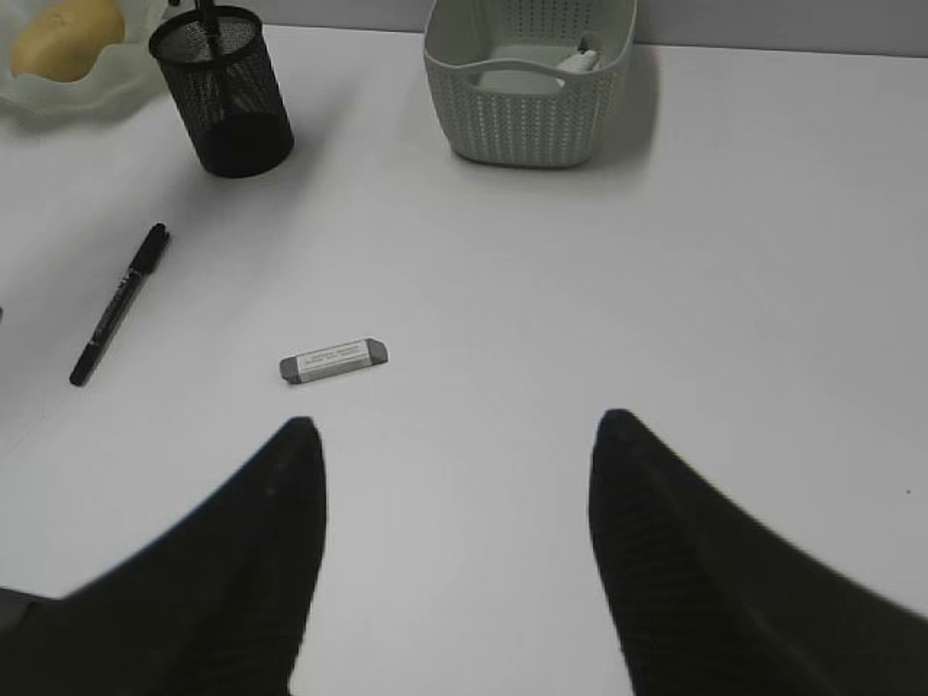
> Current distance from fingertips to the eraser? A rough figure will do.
0.32 m
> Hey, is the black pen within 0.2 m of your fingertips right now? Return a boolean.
false
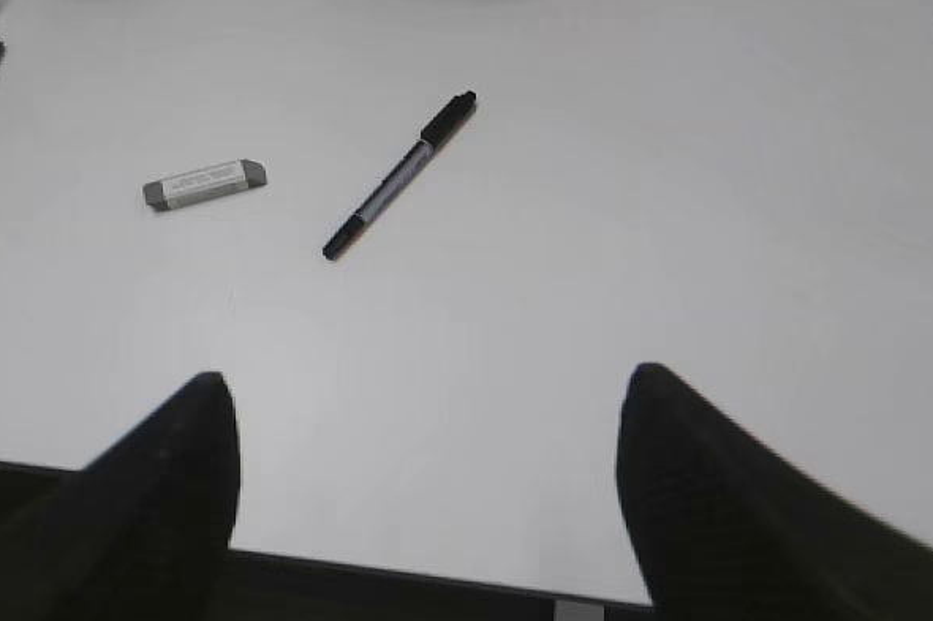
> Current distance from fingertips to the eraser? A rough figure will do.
0.34 m
